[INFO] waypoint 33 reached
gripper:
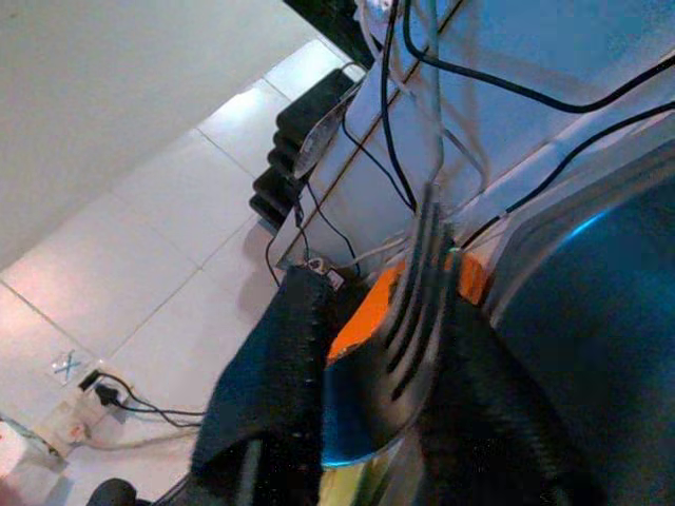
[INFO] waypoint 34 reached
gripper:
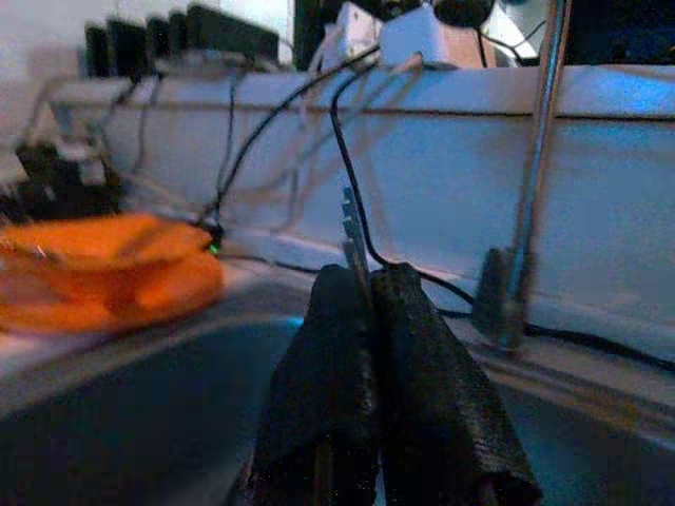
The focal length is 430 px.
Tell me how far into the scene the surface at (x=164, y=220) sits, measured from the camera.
The surface at (x=164, y=220) is at a depth of 20.3 inches.

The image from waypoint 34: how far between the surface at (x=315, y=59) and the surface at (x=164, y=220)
The surface at (x=315, y=59) and the surface at (x=164, y=220) are 10.4 inches apart.

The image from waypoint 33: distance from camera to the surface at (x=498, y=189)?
The distance between the camera and the surface at (x=498, y=189) comes out to 19.9 inches.

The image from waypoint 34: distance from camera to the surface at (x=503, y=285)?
From where the picture was taken, the surface at (x=503, y=285) is about 13.2 inches away.

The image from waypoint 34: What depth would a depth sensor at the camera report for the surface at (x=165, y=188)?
The camera sees the surface at (x=165, y=188) at a depth of 26.6 inches.

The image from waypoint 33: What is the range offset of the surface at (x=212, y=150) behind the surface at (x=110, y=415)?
Along the optical axis, the surface at (x=212, y=150) is offset behind the surface at (x=110, y=415) by 10.4 inches.

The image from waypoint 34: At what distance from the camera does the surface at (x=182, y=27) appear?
The picture puts the surface at (x=182, y=27) at a depth of 26.2 inches.

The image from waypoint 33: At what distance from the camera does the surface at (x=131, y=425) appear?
Measured from the camera, the surface at (x=131, y=425) is 32.7 inches away.

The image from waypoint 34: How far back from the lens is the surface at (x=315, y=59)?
The camera depth at the surface at (x=315, y=59) is 19.1 inches.

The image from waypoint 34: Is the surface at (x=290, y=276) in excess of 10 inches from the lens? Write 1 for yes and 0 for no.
1

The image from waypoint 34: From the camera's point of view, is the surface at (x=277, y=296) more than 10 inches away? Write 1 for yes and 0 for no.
1

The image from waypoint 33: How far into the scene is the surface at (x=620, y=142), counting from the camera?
Looking through the camera, the surface at (x=620, y=142) is about 14.9 inches away.

